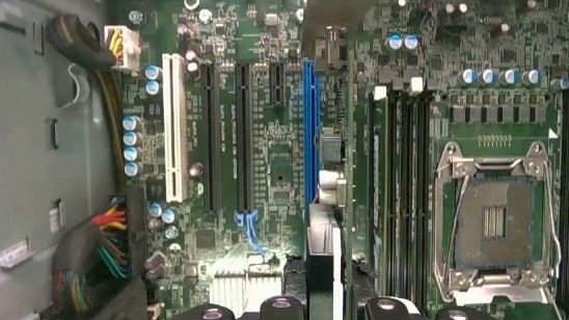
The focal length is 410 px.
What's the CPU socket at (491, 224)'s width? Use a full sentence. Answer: The real-world width of the CPU socket at (491, 224) is close to 7.9 cm.
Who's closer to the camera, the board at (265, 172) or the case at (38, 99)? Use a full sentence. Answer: From the camera's viewpoint, the closer of the board at (265, 172) and the case at (38, 99) is the case.
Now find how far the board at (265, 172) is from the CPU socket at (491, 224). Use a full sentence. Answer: The distance separating the CPU socket at (491, 224) and the board at (265, 172) is roughly 14.7 cm.
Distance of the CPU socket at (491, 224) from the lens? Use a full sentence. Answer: From the viewpoint of this photo, the CPU socket at (491, 224) is 25.9 cm away.
